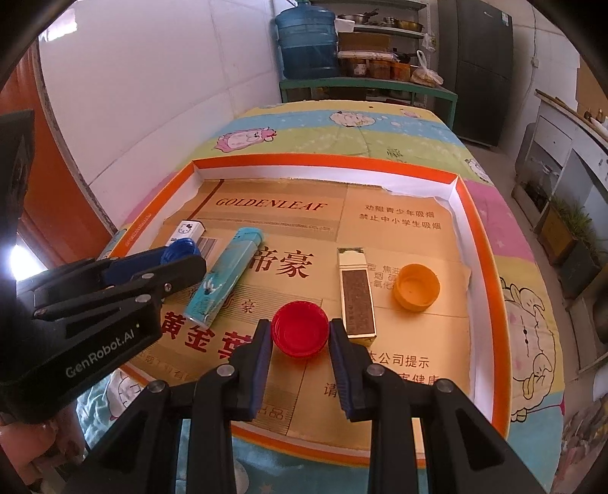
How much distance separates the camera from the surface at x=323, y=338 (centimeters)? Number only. 11.5
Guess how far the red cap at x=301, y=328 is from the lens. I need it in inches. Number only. 4.7
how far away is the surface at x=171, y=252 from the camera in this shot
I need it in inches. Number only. 5.9
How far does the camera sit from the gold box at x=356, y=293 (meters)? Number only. 0.128
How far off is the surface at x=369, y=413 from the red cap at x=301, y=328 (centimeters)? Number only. 6.2
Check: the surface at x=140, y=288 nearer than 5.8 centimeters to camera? no
